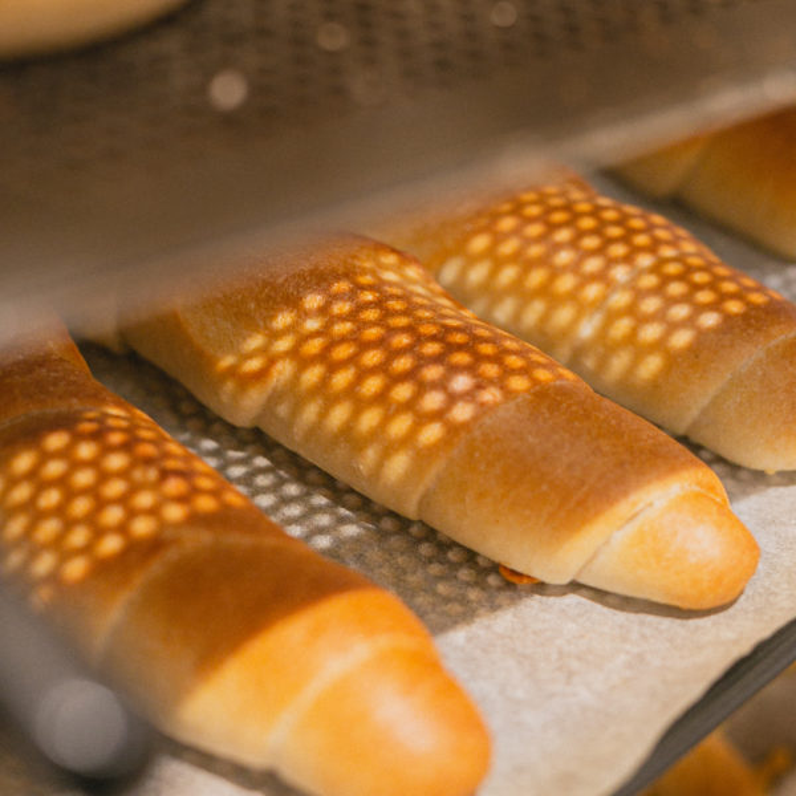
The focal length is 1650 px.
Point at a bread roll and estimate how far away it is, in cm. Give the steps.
Position in the image: (451, 422)
Endpoints: (186, 300), (748, 571)
Size in the image = √((748 - 186)² + (571 - 300)²) = 624 px
Physical size ≈ 12.0 cm
Depth = focal length × physical size / size in the image = 1650 × 12.0 / 624 = 31.7 cm
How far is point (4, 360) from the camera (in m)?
0.318
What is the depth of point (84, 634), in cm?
28.2
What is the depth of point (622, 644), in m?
0.299
